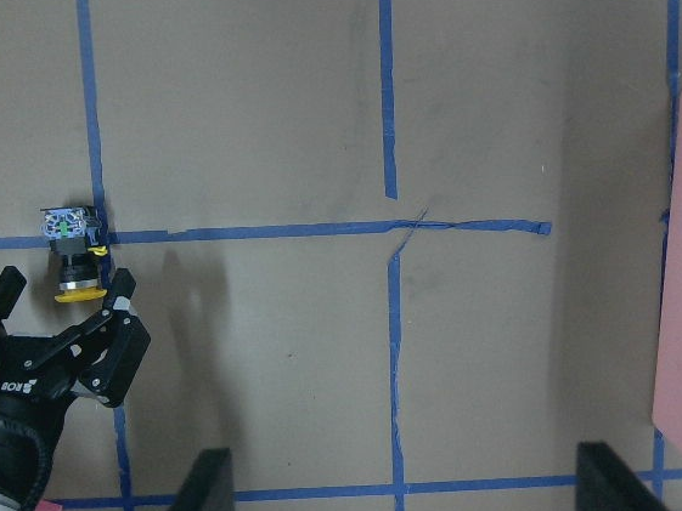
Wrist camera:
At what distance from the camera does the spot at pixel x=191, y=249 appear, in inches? Around 18.8 inches.
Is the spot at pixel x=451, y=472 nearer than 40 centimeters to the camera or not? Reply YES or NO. NO.
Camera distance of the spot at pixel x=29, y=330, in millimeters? Around 489 millimeters.
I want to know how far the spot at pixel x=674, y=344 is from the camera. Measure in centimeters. Around 45.6 centimeters.
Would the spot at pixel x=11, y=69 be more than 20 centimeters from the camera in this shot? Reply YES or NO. YES.
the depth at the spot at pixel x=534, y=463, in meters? Around 0.499 meters.
